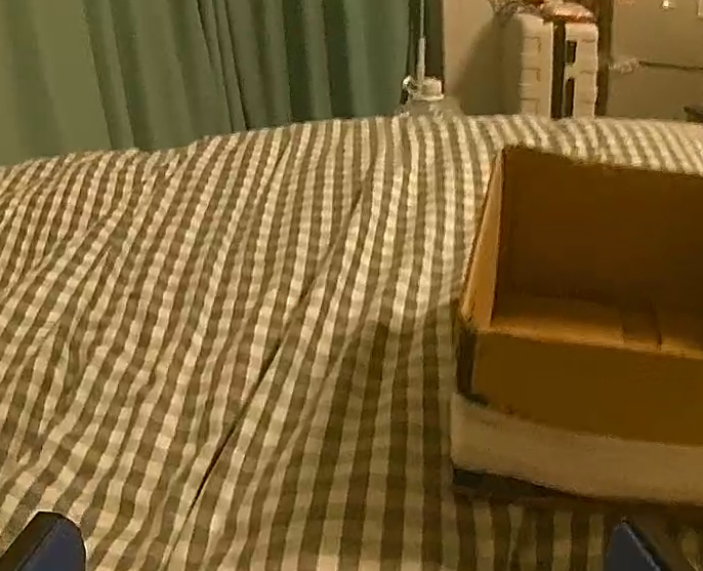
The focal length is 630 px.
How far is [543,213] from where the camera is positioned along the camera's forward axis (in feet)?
1.29

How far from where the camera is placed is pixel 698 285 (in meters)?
0.39

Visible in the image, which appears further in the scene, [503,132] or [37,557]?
[503,132]

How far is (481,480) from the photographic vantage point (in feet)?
0.95

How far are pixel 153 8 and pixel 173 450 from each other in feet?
5.91

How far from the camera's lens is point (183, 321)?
456mm

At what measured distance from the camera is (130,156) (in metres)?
0.73

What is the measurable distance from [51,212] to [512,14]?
1.83m

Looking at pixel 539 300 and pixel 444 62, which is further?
pixel 444 62

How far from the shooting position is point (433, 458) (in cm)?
32.1

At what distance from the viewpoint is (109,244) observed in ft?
1.71

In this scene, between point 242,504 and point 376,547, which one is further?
point 242,504

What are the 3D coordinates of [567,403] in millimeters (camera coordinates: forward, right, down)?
(243, 88, 47)

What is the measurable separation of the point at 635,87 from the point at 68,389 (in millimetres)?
2076

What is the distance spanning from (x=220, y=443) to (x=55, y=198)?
1.243ft

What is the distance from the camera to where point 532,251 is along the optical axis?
409 millimetres

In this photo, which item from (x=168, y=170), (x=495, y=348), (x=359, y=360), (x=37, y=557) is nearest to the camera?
(x=37, y=557)

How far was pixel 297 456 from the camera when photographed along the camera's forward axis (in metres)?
0.33

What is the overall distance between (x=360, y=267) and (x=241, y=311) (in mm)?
98

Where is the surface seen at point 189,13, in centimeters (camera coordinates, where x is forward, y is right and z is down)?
(214.7, -59.6, -102.1)

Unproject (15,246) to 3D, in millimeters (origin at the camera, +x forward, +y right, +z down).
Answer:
(533, -314, -42)

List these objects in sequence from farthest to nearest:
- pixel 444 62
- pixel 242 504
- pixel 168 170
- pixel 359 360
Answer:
pixel 444 62
pixel 168 170
pixel 359 360
pixel 242 504

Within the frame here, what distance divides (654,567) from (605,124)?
0.68m
